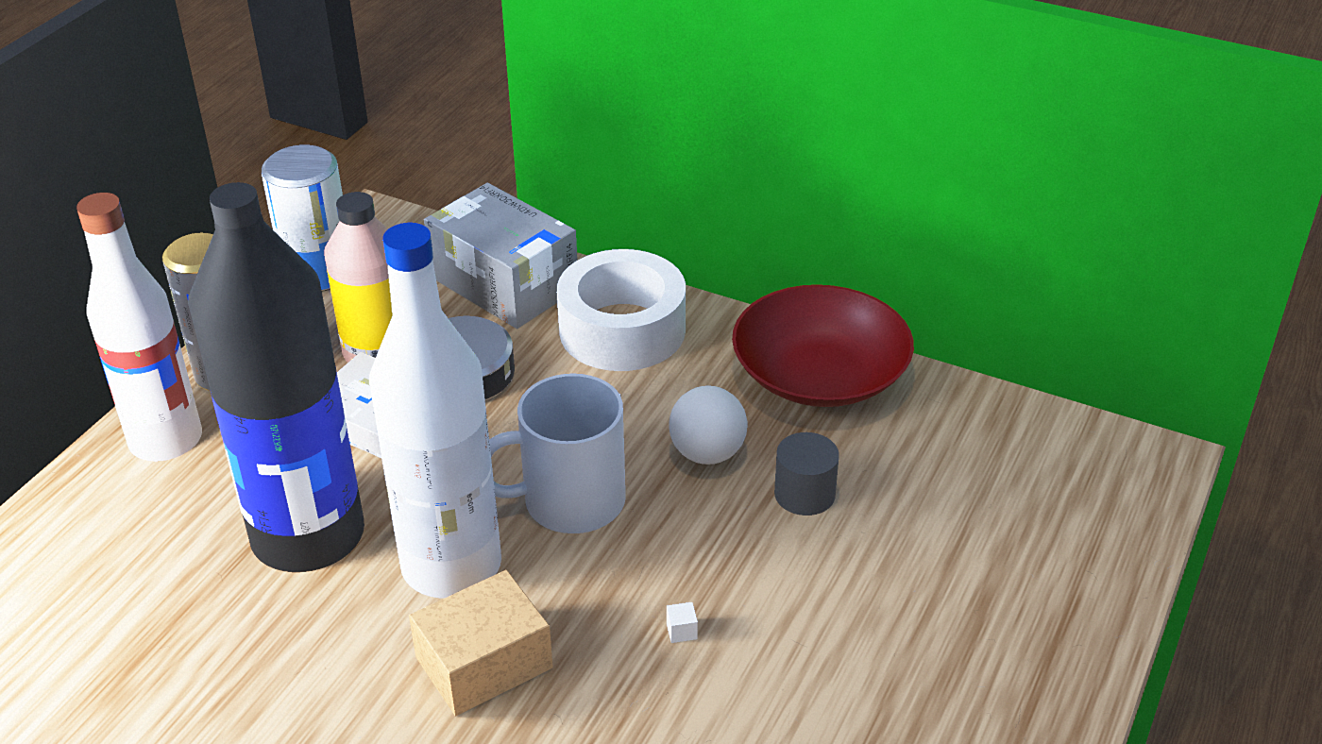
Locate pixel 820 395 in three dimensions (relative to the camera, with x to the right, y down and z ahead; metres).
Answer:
(0.134, 0.020, 1.325)

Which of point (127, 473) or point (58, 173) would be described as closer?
point (127, 473)

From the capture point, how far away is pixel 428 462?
1071mm

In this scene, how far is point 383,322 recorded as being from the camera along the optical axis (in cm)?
133.0

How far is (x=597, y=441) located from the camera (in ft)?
3.79

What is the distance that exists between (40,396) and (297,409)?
0.58 meters

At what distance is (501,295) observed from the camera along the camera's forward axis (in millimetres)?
1389

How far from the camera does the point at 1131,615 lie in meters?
1.15

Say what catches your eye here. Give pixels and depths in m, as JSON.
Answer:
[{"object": "bottle", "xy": [359, 277], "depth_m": 1.294}, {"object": "cube", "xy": [682, 622], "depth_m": 1.118}]

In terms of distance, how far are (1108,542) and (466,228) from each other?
0.61 m

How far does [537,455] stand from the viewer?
116.8 cm

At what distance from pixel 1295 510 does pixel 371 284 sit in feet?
5.16

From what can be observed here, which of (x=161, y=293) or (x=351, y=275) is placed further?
(x=351, y=275)

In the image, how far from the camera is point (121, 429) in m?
1.30

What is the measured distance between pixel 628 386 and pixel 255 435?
0.36 meters

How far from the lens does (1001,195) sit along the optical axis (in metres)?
1.59

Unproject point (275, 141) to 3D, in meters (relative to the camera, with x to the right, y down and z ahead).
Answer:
(-0.761, -0.456, 3.100)

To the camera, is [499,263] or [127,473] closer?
[127,473]
